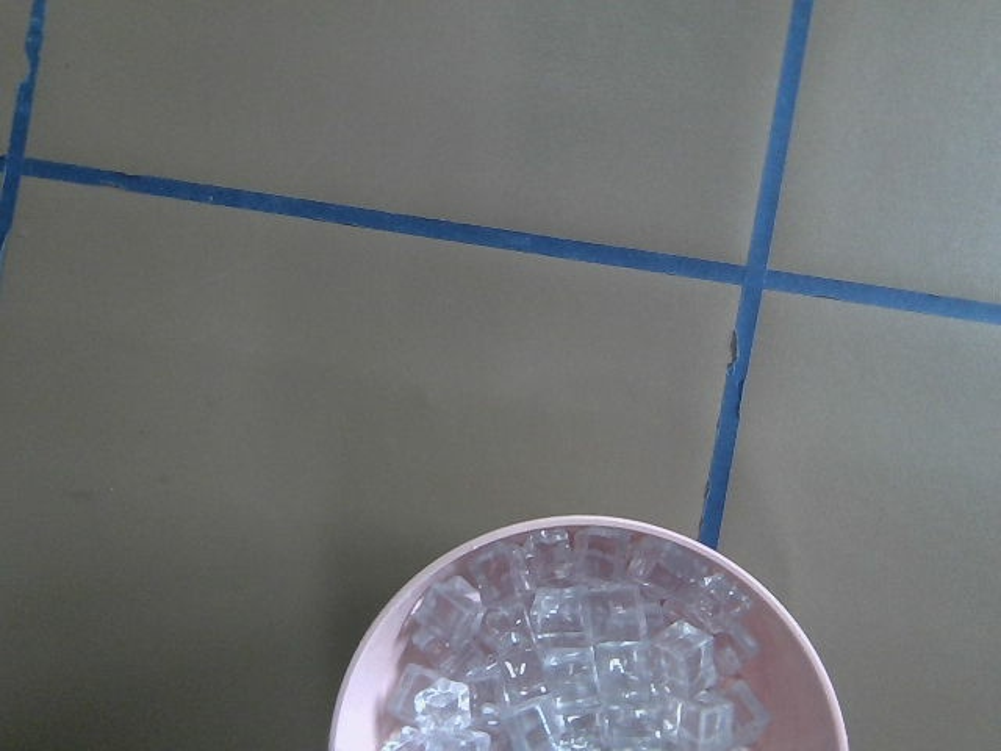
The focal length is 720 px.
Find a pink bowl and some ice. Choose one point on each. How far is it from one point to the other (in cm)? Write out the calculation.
Pink bowl: at (787, 676), depth ~ 30.4 cm
Ice: at (682, 664), depth ~ 31.5 cm
Gap across the image ~ 4.1 cm
Depth gap = 31.5 - 30.4 = 1.1 cm
Total distance = sqrt(gap across the image**2 + depth gap**2) = sqrt(4.1**2 + 1.1**2) = 4.2 cm
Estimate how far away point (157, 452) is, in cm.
39.4
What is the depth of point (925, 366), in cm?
36.6
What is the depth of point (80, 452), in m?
0.40
